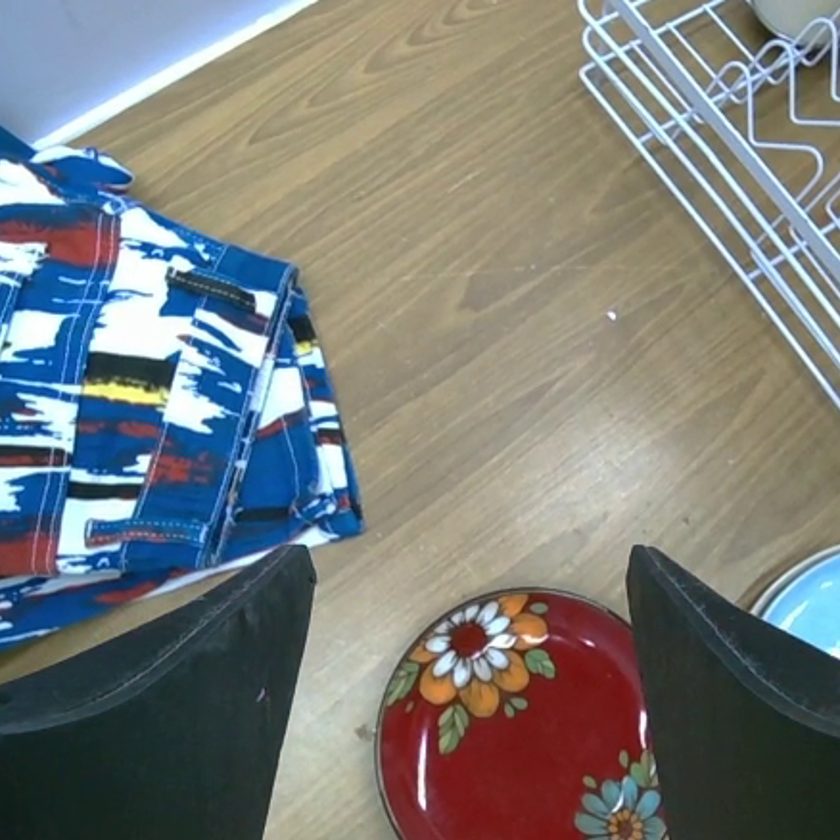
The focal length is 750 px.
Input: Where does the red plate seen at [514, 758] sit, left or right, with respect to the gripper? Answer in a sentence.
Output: The answer is right.
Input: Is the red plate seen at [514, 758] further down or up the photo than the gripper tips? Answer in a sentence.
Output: The red plate seen at [514, 758] is further down in the photo.
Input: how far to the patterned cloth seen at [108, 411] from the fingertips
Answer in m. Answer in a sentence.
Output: I estimate 0.306 m.
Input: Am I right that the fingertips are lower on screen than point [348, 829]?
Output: No.
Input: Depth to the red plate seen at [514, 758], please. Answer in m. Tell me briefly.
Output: Approximately 0.385 m.
